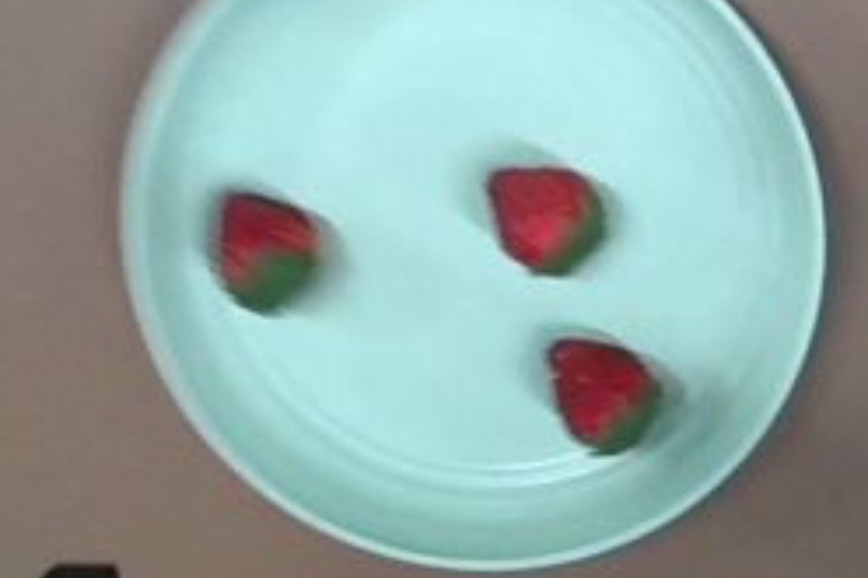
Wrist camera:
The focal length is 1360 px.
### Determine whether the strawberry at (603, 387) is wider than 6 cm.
no

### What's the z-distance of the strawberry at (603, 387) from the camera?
approx. 39.3 cm

